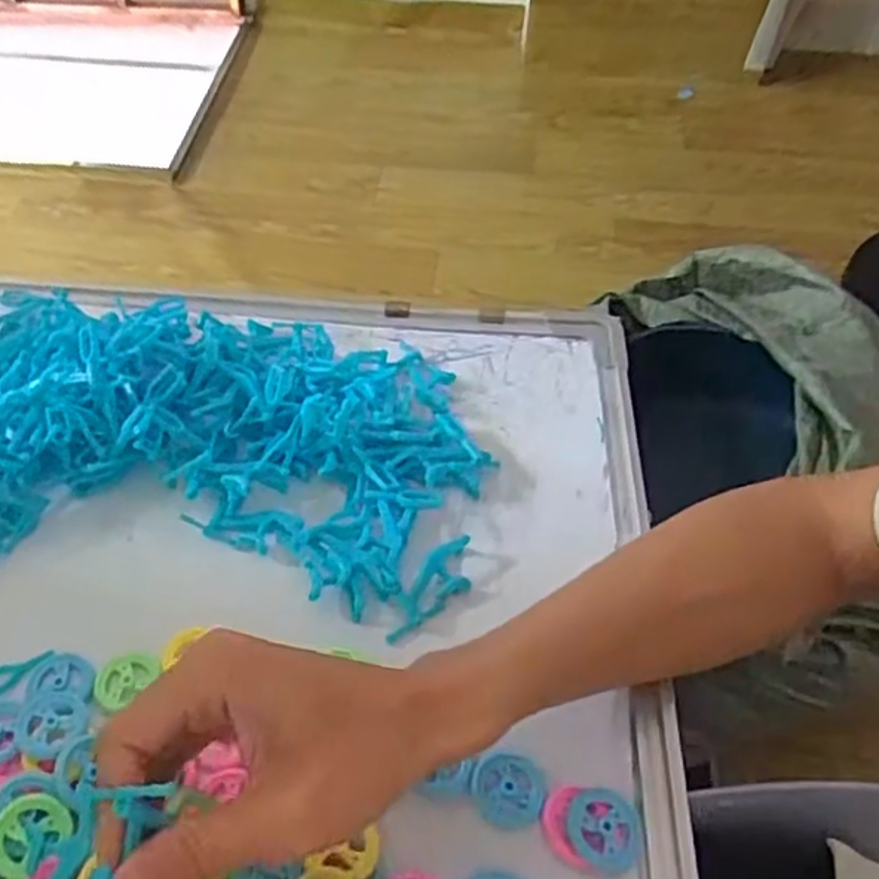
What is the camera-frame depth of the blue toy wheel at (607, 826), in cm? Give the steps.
Edges: (602, 788), (603, 873)
Physical span across the line of sight ≈ 3.3 cm
Span in the image = √((603 - 602)² + (873 - 788)²) = 85 px
Focal length ≈ 840 px
Depth = focal length × physical span / span in the image = 840 × 3.3 / 85 = 32.6 cm
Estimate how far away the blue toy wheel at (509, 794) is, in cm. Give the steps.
Edges: (508, 752), (508, 828)
Physical span across the line of sight ≈ 3.1 cm
Span in the image = 828 - 752 = 76 px
Depth = focal length × physical span / span in the image = 840 × 3.1 / 76 = 34.3 cm
